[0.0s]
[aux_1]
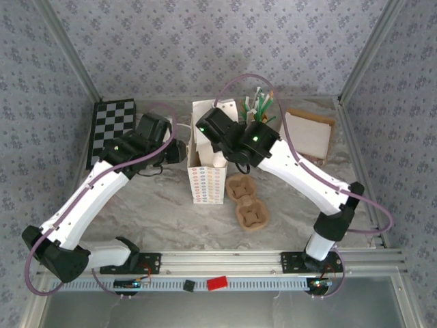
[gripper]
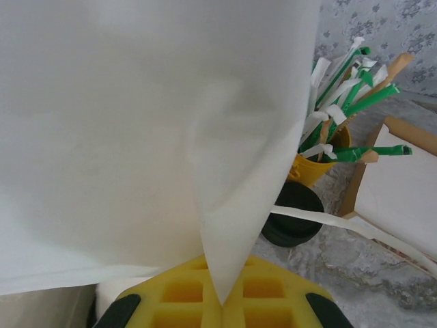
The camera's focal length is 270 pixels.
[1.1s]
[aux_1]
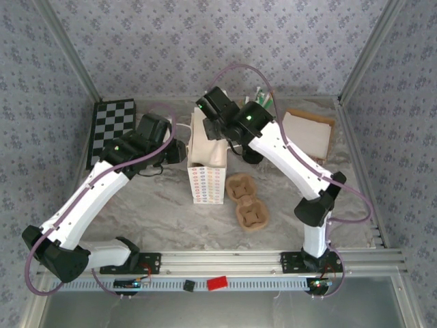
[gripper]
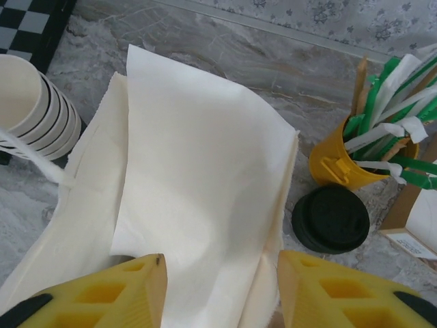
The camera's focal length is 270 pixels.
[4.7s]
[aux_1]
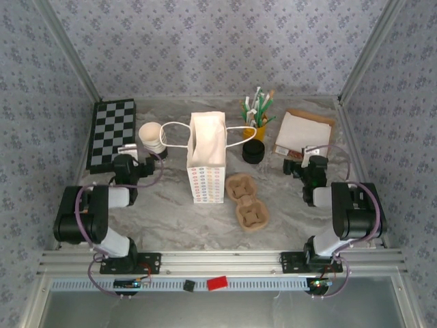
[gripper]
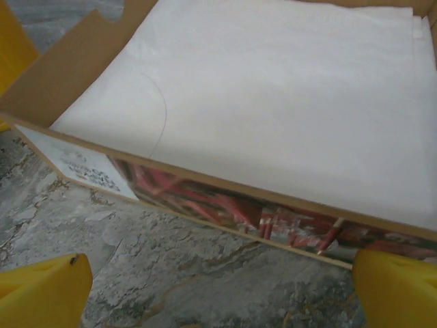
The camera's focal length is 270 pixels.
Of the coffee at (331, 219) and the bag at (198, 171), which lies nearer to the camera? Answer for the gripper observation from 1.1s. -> The bag
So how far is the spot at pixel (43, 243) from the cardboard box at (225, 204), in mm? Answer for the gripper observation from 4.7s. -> 106 millimetres
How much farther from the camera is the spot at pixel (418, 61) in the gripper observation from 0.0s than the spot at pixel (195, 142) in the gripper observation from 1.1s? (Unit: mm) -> 375 millimetres
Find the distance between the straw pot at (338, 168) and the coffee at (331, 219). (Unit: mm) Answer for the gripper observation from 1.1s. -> 65 millimetres
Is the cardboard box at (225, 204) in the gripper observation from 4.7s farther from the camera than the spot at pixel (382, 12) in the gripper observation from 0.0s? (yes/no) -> No
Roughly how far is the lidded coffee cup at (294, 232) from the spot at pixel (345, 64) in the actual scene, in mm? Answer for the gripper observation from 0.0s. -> 221 millimetres
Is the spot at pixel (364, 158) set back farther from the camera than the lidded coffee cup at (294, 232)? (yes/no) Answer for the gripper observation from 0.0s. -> No
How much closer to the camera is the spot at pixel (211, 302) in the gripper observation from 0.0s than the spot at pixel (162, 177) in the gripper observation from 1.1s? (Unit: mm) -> 117 millimetres
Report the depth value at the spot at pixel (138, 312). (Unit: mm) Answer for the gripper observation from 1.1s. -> 65 millimetres
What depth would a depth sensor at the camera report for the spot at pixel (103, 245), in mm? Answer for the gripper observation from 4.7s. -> 140 millimetres
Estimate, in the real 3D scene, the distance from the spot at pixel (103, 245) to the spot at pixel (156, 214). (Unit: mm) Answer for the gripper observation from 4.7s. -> 31 millimetres
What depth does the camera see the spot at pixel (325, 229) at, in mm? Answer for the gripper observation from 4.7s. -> 98 millimetres
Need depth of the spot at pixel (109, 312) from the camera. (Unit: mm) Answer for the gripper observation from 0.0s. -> 56 millimetres
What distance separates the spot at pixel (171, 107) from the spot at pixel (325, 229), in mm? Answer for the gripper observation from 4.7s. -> 108 millimetres
